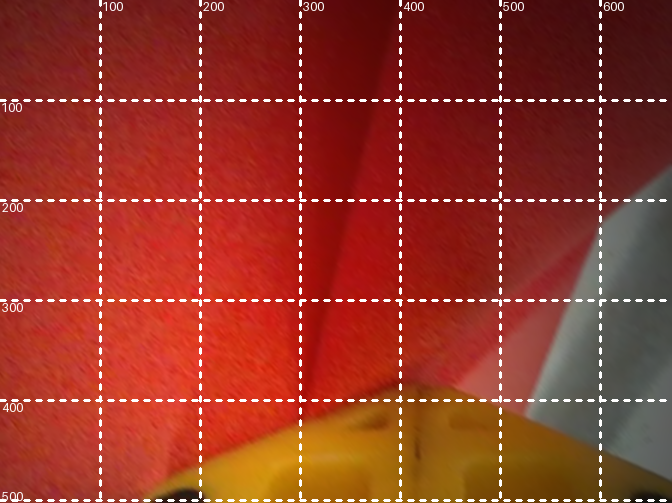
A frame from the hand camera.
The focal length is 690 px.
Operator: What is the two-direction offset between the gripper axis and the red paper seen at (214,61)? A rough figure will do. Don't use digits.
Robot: left by two centimetres, then up by five centimetres
